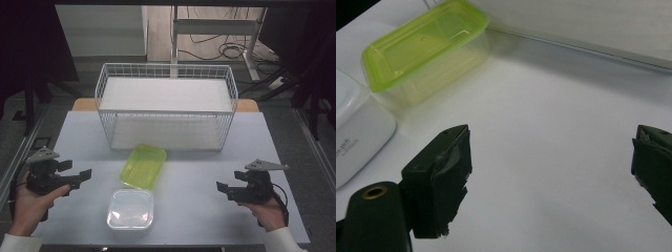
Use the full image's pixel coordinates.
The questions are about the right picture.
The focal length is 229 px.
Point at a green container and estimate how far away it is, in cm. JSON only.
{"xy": [422, 49], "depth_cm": 26.7}
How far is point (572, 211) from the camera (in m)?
0.178
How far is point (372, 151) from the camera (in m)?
0.243
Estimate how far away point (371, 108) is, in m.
0.228
